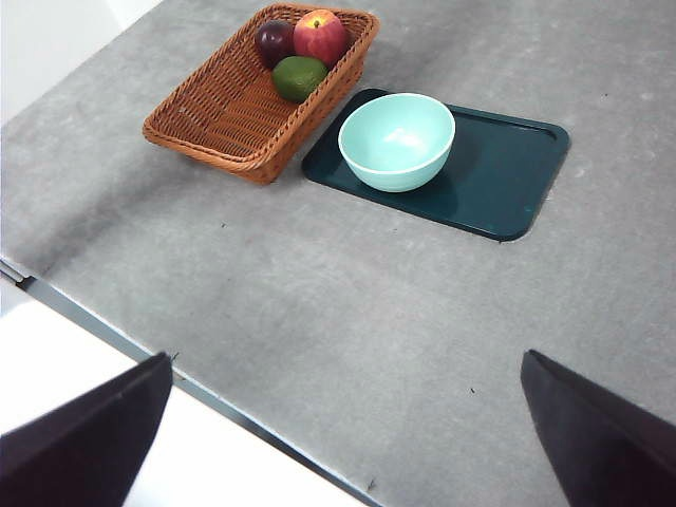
Horizontal direction the dark tray located at column 491, row 185 must be moved in the image to align with the gripper: left.
Relative to the bowl located at column 395, row 139, the gripper is on the left.
